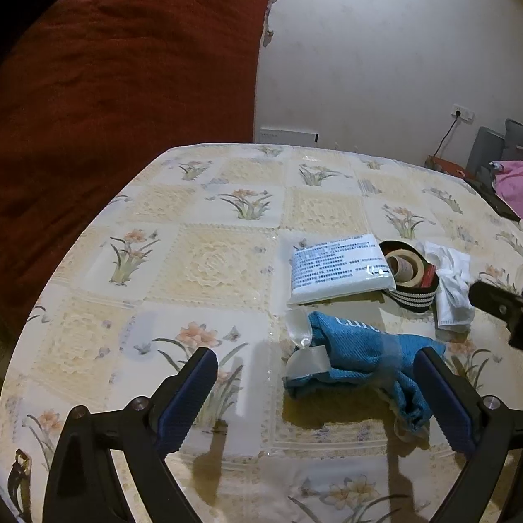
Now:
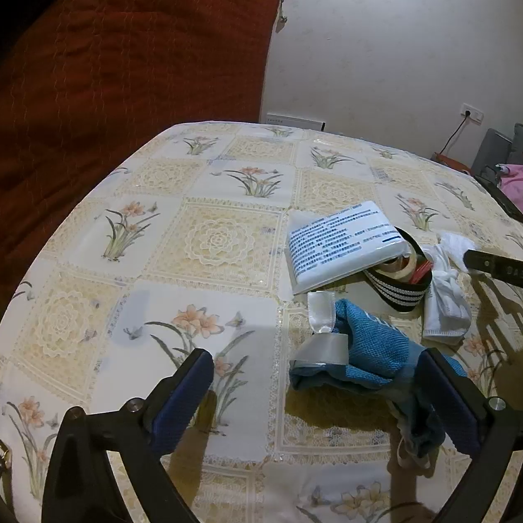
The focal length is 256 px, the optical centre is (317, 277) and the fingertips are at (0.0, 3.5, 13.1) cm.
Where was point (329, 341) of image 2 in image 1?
[313, 353]
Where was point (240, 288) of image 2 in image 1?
[236, 305]
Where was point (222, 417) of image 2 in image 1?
[222, 418]
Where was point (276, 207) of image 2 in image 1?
[266, 228]
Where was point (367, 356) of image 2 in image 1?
[348, 357]
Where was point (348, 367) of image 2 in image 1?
[331, 372]
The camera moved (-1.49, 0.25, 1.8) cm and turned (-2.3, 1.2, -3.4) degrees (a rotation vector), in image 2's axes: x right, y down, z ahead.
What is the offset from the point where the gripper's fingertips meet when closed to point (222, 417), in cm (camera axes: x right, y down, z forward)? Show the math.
In image 1: (222, 418)
Lens distortion: too large to triangulate
Estimated depth ≈ 11.3 cm
Right of the camera ≈ -4.9 cm
Down from the camera ≈ 7.3 cm
Offset = (right, down, depth) − fingertips = (-4.9, 7.3, 11.3) − (0.0, 3.5, 13.1) = (-4.9, 3.8, -1.8) cm
Between the fingers? no
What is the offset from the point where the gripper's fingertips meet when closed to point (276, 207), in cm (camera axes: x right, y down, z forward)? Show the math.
In image 1: (266, 228)
Lens distortion: too large to triangulate
Estimated depth ≈ 23.8 cm
Right of the camera ≈ -3.9 cm
Down from the camera ≈ -6.8 cm
Offset = (right, down, depth) − fingertips = (-3.9, -6.8, 23.8) − (0.0, 3.5, 13.1) = (-3.9, -10.3, 10.7) cm
Between the fingers? no
